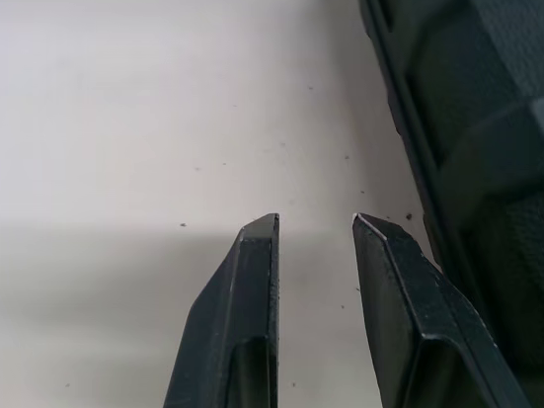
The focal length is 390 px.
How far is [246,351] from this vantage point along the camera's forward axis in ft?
0.197

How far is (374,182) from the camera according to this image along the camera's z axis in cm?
11.8

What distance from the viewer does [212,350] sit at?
6.0 cm

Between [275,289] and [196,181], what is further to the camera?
[196,181]

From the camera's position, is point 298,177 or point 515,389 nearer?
point 515,389

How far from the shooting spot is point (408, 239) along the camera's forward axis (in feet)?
0.248

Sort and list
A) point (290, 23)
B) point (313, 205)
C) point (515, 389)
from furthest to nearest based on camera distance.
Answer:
point (290, 23)
point (313, 205)
point (515, 389)

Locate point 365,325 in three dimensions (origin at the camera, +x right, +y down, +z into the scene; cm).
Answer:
(2.0, 2.6, 8.2)

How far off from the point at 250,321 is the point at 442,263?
5.2 cm

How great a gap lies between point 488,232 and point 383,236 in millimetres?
23

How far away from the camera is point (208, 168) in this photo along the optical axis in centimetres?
12.9

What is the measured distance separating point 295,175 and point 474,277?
0.061 meters

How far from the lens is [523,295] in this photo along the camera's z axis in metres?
0.073

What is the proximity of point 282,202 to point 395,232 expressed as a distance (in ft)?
0.157

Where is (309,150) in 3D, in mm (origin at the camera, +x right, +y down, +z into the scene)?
(12, -17, 127)

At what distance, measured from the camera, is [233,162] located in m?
0.129

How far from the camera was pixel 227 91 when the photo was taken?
0.458 ft

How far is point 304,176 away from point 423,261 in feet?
0.193

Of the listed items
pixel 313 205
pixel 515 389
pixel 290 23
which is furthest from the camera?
pixel 290 23

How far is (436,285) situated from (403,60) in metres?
0.076

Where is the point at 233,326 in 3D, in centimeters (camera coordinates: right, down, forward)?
(-0.6, 1.9, 6.2)

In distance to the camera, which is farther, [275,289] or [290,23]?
[290,23]

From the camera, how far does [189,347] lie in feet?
0.203
